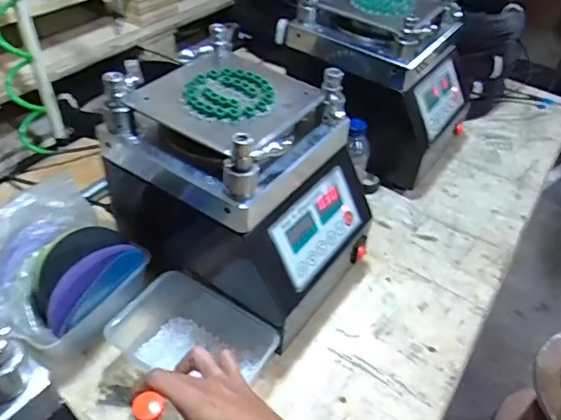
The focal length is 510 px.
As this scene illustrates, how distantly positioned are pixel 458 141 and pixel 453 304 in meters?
0.433

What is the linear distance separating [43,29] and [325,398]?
1.027 meters

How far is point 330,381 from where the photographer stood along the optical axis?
0.646 metres

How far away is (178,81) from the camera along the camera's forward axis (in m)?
0.611

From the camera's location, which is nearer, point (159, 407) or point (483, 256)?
point (159, 407)

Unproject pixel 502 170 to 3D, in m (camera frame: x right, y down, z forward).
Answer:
(0.439, -0.078, 0.997)

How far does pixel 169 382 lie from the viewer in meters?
0.474

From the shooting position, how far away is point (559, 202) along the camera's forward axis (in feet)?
7.327

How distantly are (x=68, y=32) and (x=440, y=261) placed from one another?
0.951 meters

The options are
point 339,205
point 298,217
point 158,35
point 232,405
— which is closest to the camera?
point 232,405

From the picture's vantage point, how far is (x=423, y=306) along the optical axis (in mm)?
741

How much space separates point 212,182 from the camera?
54.0cm

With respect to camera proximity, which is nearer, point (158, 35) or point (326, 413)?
point (326, 413)

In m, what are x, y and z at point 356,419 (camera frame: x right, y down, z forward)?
(0.090, 0.248, 0.609)

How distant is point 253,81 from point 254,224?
188 millimetres

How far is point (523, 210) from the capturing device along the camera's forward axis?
90.0 centimetres

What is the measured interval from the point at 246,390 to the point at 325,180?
27.6 cm

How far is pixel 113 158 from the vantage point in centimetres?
61.0

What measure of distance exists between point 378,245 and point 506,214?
27.1 centimetres

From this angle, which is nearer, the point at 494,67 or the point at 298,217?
the point at 298,217

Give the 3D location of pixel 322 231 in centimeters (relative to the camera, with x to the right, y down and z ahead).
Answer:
(5.3, 2.6, 63.8)

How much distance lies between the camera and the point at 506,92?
114.4 centimetres

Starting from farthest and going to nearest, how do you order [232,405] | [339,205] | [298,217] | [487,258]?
[487,258] > [339,205] > [298,217] > [232,405]
